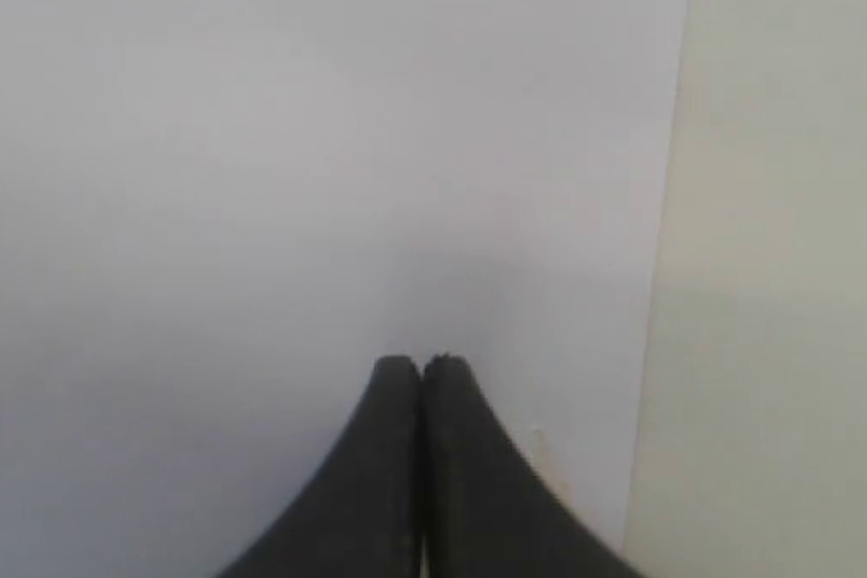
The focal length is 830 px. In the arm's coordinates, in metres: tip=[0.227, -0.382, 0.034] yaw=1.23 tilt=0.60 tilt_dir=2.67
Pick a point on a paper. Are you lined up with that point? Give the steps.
Paper: at (208, 84)
Spot straight below the gripper: (410, 418)
Gap right in the picture ≈ -0.036 m
Gap up in the picture ≈ 0.057 m
Picture right, in the arm's axes = (cos(yaw), sin(yaw)) = (cos(1.23), sin(1.23)) = (0.334, 0.942)
Picture up, in the arm's axes = (-sin(yaw), cos(yaw)) = (-0.942, 0.334)
Move = gap right × picture right + gap up × picture up = -0.036 × (0.334, 0.942) + 0.057 × (-0.942, 0.334) = (-0.066, -0.015) m
Target = tip + move = (0.227, -0.382) + (-0.066, -0.015) = (0.161, -0.397) m
Distance to move = √((-0.066)² + (-0.015)²) = 0.068 m
Lined up (within 0.02 m)? 0.068 ≥ 0.02, so no
